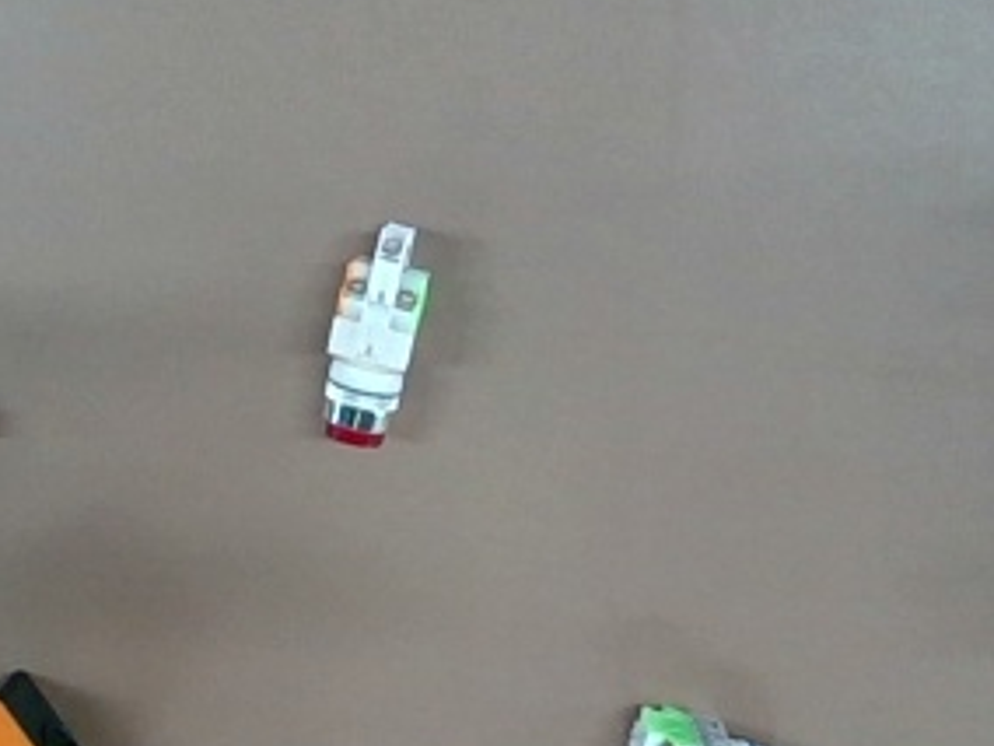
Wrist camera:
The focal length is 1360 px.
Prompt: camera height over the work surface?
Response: around 520 millimetres

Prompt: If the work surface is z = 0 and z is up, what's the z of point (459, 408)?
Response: around 0 millimetres

